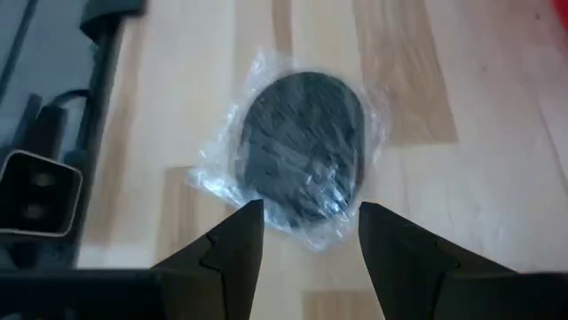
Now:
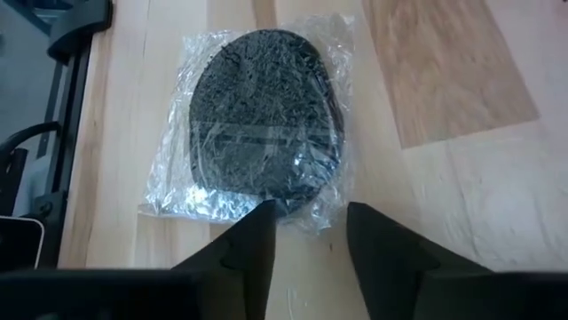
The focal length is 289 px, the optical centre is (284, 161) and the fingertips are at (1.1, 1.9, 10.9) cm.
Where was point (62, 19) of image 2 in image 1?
[96, 0]
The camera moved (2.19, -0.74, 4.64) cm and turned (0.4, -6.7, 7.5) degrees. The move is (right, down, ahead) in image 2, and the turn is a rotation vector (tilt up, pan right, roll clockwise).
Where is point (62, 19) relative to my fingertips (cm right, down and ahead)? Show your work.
In image 1: (96, 0)
Lens distortion: small
Without the rotation = (96, 0) rotated by (-0.4, 6.7, -7.5) degrees = (124, 35)
Disparity in x = 124 - 62 = 62 px
Pixels from centre = 124 - 284 = -160 px
Depth = (focal length · move right - pixels from centre · move ahead) / disparity = (289 · 2.19 - (-160) · 4.64) / 62 = (632.91 - (-742.4)) / 62 = 1375.31 / 62 = 22.2 cm
Right of the camera ≈ -17.3 cm
Down from the camera ≈ -11.1 cm
Offset = (right, down, depth) - fingertips = (-17.3, -11.1, 22.2) - (1.1, 1.9, 10.9) = (-18.4, -13.0, 11.3) cm
Between the fingers? no
